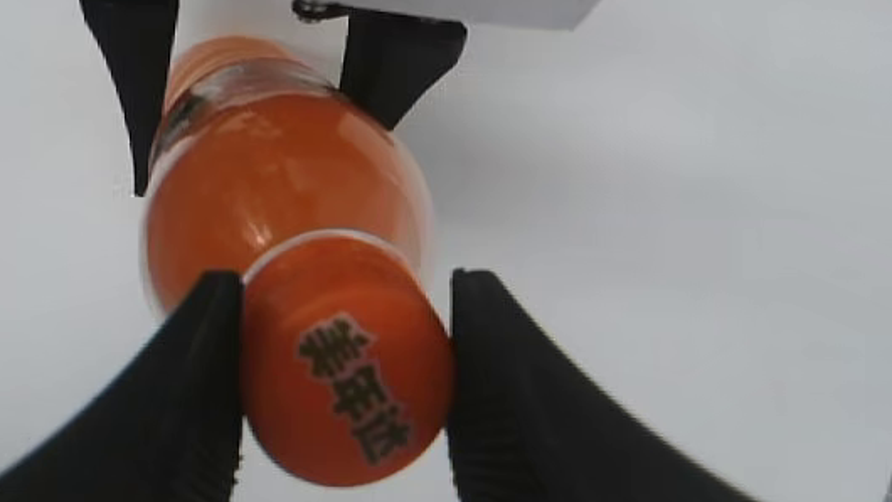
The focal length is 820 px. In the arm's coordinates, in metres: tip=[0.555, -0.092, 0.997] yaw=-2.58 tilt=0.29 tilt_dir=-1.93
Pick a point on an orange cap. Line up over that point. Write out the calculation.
Orange cap: at (345, 383)
Where the gripper would land: (349, 339)
Gap right in the picture ≈ -0.003 m
Gap up in the picture ≈ -0.001 m
Picture right, in the arm's axes = (cos(yaw), sin(yaw)) = (cos(-2.58), sin(-2.58)) = (-0.846, -0.533)
Picture up, in the arm's axes = (-sin(yaw), cos(yaw)) = (0.533, -0.846)
Move = gap right × picture right + gap up × picture up = -0.003 × (-0.846, -0.533) + (-0.001) × (0.533, -0.846) = (0.002, 0.002) m
Goal = tip + move = (0.555, -0.092) + (0.002, 0.002) = (0.557, -0.090) m
Distance to move = √(0.002² + 0.002²) = 0.003 m
Lined up before the move (within 0.02 m)? 0.003 < 0.02, so yes
